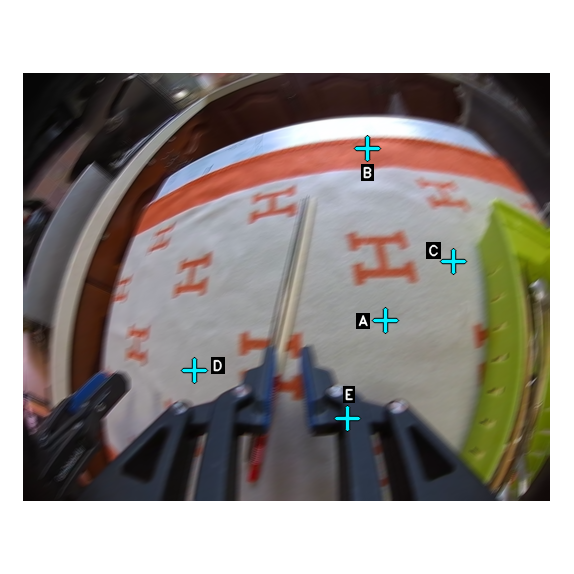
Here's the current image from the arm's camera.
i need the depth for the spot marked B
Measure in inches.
6.9
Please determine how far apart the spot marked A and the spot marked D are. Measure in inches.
6.0
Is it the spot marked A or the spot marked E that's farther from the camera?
spot marked A
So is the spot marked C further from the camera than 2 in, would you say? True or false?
true
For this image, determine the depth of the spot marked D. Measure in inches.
6.0
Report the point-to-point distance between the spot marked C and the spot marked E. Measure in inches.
5.4
